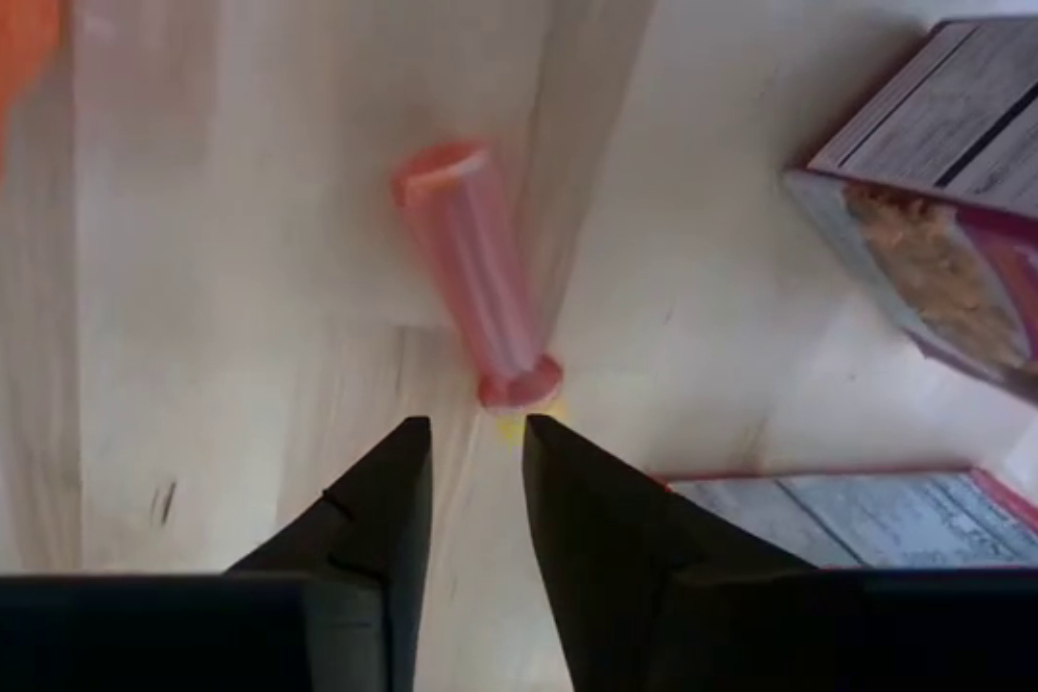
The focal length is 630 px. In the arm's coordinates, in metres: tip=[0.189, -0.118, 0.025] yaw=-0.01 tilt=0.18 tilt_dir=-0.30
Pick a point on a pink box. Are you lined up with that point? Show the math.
Pink box: at (954, 193)
Going straight down, the gripper lands at: (448, 357)
Offset right in the picture ≈ 0.080 m
Offset up in the picture ≈ 0.042 m
Picture right, in the arm's axes = (cos(yaw), sin(yaw)) = (cos(-0.01), sin(-0.01)) = (1.000, -0.010)
Picture up, in the arm's axes = (-sin(yaw), cos(yaw)) = (0.010, 1.000)
Move = offset right × picture right + offset up × picture up = 0.080 × (1.000, -0.010) + 0.042 × (0.010, 1.000) = (0.080, 0.041) m
Goal = tip + move = (0.189, -0.118) + (0.080, 0.041) = (0.269, -0.077) m
Length of the move = √(0.080² + 0.041²) = 0.090 m
Lined up (within 0.02 m)? 0.090 ≥ 0.02, so no
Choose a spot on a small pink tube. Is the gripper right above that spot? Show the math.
Small pink tube: at (477, 271)
Going straight down, the gripper lands at: (448, 357)
Offset right in the picture ≈ 0.005 m
Offset up in the picture ≈ 0.022 m
Picture right, in the arm's axes = (cos(yaw), sin(yaw)) = (cos(-0.01), sin(-0.01)) = (1.000, -0.010)
Picture up, in the arm's axes = (-sin(yaw), cos(yaw)) = (0.010, 1.000)
Move = offset right × picture right + offset up × picture up = 0.005 × (1.000, -0.010) + 0.022 × (0.010, 1.000) = (0.005, 0.022) m
Goal = tip + move = (0.189, -0.118) + (0.005, 0.022) = (0.194, -0.096) m
Length of the move = √(0.005² + 0.022²) = 0.023 m
Lined up (within 0.02 m)? 0.023 ≥ 0.02, so no
